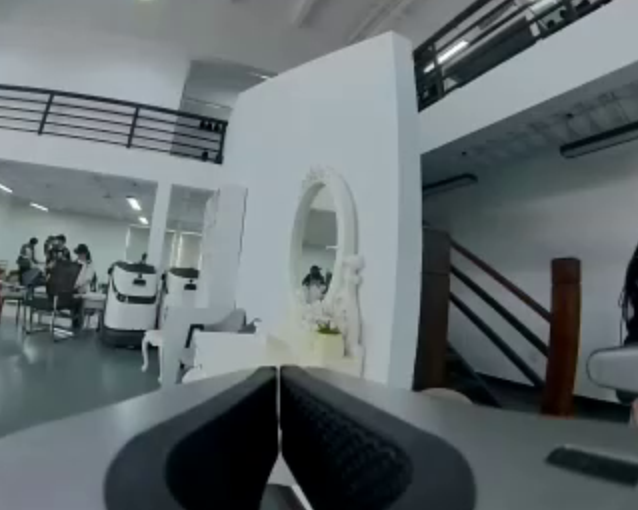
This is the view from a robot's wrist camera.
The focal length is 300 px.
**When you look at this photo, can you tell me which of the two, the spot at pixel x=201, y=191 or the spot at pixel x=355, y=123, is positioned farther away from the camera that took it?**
spot at pixel x=201, y=191

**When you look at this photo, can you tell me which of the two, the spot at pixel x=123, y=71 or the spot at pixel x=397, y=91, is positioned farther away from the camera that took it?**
spot at pixel x=123, y=71

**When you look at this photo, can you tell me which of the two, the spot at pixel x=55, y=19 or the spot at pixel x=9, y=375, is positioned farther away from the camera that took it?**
spot at pixel x=55, y=19

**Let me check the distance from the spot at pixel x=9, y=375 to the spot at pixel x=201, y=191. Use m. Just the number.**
3.47

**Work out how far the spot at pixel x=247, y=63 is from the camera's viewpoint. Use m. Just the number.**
4.61

